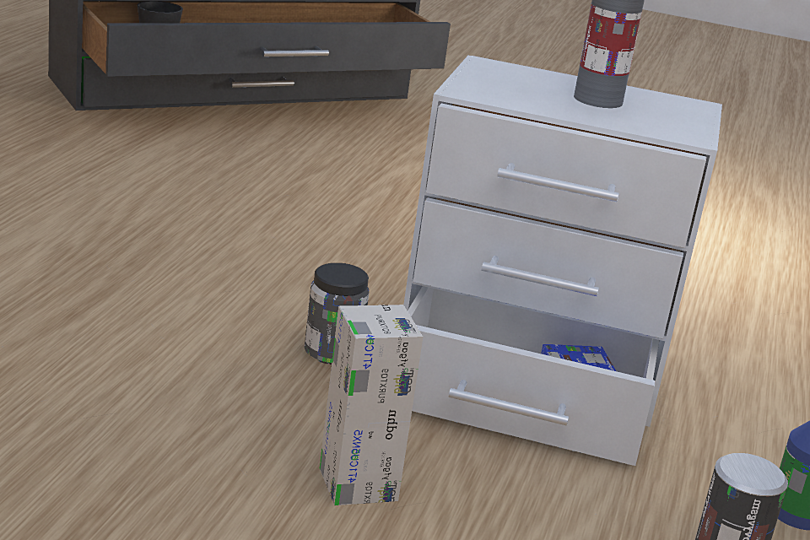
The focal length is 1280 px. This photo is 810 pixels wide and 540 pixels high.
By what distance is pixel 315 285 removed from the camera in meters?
1.595

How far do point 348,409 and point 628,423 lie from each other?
0.354m

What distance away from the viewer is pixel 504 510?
1.381 meters

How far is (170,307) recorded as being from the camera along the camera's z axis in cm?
170.4

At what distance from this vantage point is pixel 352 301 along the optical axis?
158.0 cm

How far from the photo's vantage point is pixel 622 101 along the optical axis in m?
1.538

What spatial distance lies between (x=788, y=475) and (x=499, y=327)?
0.429 meters

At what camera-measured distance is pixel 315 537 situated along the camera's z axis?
4.249ft

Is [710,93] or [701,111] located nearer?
[701,111]

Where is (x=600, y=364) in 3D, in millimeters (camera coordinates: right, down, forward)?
(244, 118, 1595)

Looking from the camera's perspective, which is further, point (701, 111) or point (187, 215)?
point (187, 215)

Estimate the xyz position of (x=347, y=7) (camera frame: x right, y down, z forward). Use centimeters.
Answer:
(-11.7, -53.2, 258.8)

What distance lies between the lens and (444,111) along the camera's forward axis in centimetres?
147.9

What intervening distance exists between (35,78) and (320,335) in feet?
3.837

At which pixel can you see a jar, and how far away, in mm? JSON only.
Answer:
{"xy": [326, 302], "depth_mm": 1580}

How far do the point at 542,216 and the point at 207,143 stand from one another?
0.957 meters

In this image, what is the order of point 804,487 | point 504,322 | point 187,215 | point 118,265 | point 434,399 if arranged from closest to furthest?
point 804,487 < point 434,399 < point 504,322 < point 118,265 < point 187,215

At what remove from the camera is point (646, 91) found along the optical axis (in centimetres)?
161.5
